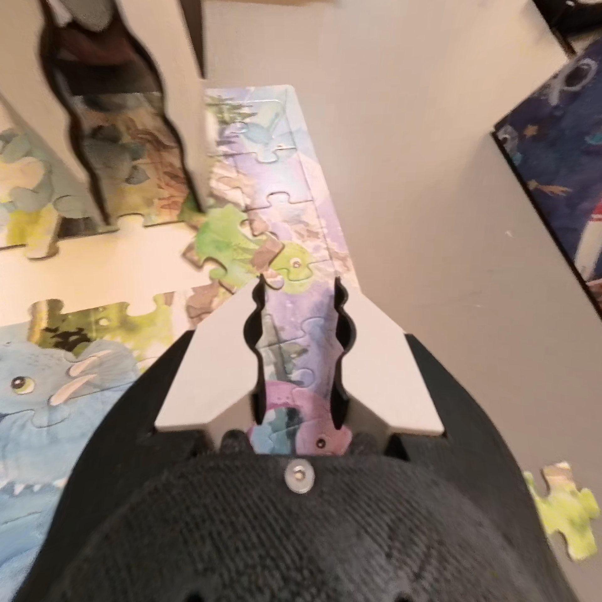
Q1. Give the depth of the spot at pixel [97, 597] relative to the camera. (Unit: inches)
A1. Approx. 1.4 in

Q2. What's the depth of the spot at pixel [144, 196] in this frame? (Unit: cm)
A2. Approx. 16.2 cm

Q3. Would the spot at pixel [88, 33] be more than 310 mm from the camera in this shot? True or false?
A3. False

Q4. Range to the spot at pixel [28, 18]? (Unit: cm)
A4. Approx. 9.8 cm

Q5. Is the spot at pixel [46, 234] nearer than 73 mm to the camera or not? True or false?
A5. False

